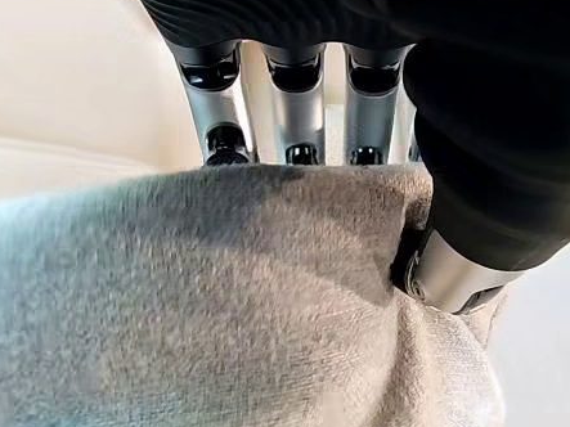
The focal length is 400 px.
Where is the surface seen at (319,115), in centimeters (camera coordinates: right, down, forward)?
(1.4, -3.7, 15.3)

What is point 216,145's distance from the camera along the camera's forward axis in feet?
0.472

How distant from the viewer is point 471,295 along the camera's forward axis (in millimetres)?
81

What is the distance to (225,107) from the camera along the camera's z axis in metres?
0.139

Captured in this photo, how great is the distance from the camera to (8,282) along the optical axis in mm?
103

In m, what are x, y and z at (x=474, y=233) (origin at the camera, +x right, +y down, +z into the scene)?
(0.036, 0.004, 0.072)

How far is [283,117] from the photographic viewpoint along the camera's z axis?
6.08 inches

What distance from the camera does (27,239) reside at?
0.341ft

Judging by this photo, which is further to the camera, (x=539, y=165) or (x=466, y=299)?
(x=466, y=299)

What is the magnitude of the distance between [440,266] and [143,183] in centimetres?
6.5

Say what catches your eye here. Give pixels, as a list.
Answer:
- grey cloth [169, 356]

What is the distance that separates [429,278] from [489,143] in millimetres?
37

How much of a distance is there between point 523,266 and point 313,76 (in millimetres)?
87

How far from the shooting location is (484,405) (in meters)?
0.107

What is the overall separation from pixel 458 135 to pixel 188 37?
7.0 centimetres

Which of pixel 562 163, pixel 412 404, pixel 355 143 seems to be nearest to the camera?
pixel 562 163

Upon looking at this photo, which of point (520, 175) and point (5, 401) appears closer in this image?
point (520, 175)

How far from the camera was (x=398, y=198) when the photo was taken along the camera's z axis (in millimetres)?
94
